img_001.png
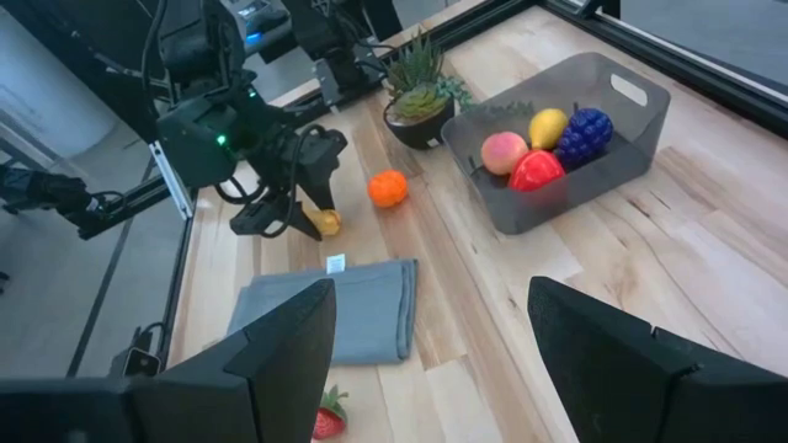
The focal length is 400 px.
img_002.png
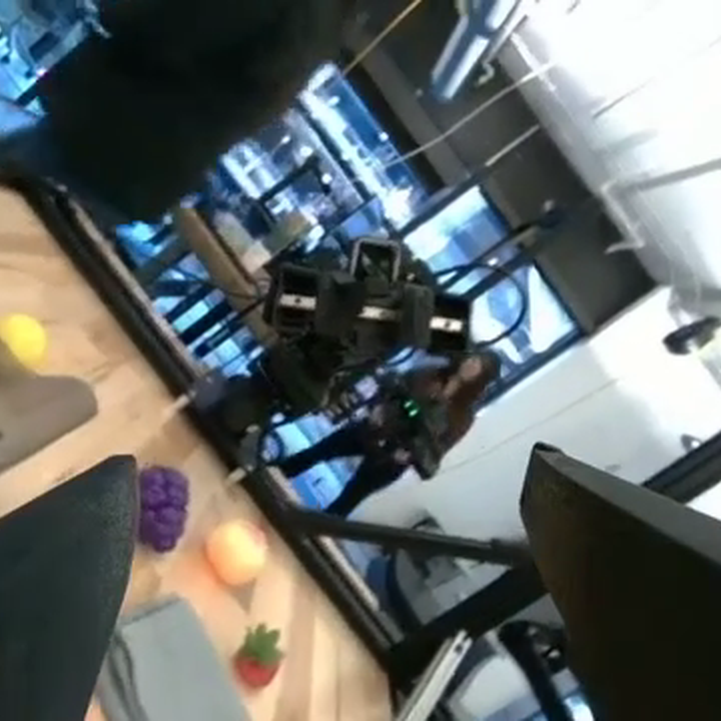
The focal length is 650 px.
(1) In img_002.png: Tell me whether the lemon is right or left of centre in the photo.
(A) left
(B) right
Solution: (A)
